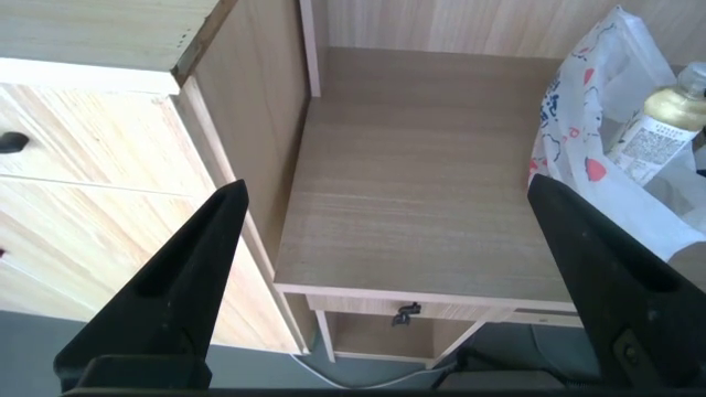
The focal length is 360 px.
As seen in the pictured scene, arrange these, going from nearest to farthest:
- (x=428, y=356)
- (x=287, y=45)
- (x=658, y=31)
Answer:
(x=287, y=45), (x=658, y=31), (x=428, y=356)

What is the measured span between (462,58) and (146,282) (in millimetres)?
682

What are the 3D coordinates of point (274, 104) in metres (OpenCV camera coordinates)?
(-0.089, -0.120, 0.441)

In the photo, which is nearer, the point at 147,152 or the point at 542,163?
the point at 147,152

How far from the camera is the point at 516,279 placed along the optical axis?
421 mm

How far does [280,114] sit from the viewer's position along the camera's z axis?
47.1 cm

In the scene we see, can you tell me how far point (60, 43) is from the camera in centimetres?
24.6

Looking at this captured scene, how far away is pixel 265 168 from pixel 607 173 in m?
0.374

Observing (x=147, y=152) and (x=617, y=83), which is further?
(x=617, y=83)

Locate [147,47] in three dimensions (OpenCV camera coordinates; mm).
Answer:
(-133, -104, 244)

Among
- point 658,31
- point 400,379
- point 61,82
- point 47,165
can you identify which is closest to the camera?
point 61,82

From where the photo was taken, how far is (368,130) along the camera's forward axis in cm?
55.1

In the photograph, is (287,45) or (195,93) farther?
(287,45)

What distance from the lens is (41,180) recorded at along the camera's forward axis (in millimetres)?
364

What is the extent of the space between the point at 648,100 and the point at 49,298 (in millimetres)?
1167

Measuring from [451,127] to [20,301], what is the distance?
3.706 ft

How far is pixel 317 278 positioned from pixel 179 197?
169 millimetres

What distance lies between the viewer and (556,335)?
105.2 cm

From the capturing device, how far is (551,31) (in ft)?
2.000

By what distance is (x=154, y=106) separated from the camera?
256 millimetres

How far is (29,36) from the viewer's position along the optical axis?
0.251 meters

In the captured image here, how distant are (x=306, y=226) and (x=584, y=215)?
377 mm

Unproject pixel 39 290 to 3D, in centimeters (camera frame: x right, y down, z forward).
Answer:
(-66.8, 18.6, 80.1)
